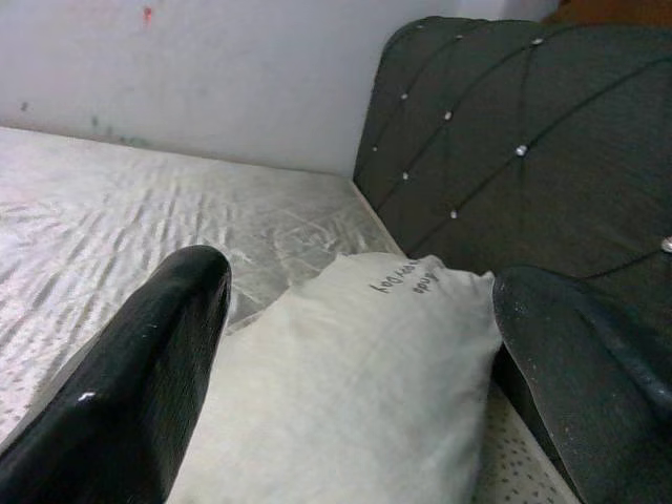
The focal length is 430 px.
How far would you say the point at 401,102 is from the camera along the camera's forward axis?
1.111 meters

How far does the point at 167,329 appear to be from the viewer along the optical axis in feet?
0.224

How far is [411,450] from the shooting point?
1.173 ft

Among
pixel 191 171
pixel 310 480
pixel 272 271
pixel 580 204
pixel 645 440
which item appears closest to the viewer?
pixel 645 440

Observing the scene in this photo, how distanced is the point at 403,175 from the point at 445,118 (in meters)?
0.201

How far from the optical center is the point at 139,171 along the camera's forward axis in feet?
3.684

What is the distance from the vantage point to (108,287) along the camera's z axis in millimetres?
685

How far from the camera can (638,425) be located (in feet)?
0.201

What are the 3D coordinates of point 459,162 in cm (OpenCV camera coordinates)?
(22.9, -16.8, 82.2)

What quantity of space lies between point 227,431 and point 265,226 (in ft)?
2.215

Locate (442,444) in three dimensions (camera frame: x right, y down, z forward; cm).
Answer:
(9.0, 17.0, 37.4)

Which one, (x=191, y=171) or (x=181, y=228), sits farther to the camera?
(x=191, y=171)

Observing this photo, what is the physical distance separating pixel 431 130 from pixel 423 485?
76.9 centimetres

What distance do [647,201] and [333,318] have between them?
14.50 inches

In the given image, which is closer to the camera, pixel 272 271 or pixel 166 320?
pixel 166 320

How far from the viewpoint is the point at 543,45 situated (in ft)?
2.163

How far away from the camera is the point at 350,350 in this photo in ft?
1.479

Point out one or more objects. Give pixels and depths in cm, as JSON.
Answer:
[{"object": "pillow", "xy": [345, 377], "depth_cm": 41.6}]
